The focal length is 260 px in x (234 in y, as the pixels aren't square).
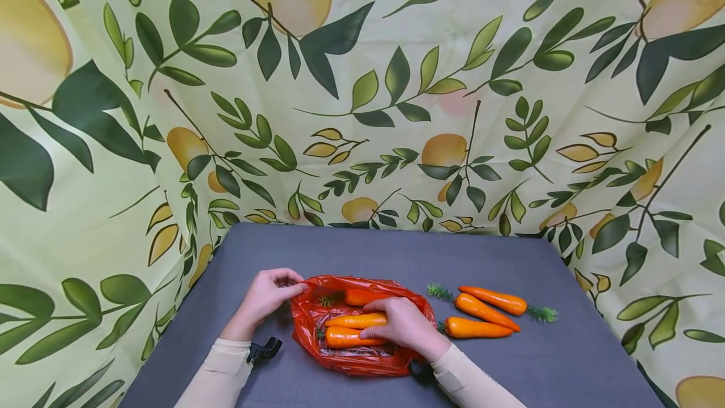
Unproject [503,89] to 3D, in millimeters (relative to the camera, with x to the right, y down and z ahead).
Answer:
(270, -241, 496)

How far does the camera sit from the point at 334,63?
1.538 ft

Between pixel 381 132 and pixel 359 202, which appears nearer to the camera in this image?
pixel 381 132

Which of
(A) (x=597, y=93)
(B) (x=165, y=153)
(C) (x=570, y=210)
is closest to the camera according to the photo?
(B) (x=165, y=153)

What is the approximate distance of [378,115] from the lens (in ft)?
1.797

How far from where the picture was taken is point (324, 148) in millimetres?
605

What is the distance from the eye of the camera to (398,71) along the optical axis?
0.476m

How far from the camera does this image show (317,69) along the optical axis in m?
0.474

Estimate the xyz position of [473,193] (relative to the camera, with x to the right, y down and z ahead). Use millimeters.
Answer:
(310, -34, 724)

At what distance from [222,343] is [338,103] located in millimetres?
534

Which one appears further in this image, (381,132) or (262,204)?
(262,204)

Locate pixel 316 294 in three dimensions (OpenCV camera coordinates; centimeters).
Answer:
(-10.4, 23.5, 61.6)

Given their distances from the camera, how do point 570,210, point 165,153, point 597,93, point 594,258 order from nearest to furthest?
point 165,153 < point 597,93 < point 594,258 < point 570,210

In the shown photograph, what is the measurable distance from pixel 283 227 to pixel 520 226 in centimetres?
72.8

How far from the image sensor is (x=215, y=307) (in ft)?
2.000

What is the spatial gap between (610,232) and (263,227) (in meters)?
0.906

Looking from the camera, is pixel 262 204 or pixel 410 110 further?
pixel 262 204

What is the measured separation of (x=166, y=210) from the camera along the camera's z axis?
1.314 ft

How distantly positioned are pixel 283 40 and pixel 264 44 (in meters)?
0.035

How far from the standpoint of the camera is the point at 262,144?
601 mm

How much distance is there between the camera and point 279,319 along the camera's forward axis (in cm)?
60.5

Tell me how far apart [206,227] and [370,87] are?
1.659 ft

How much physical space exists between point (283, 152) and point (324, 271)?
1.178 ft
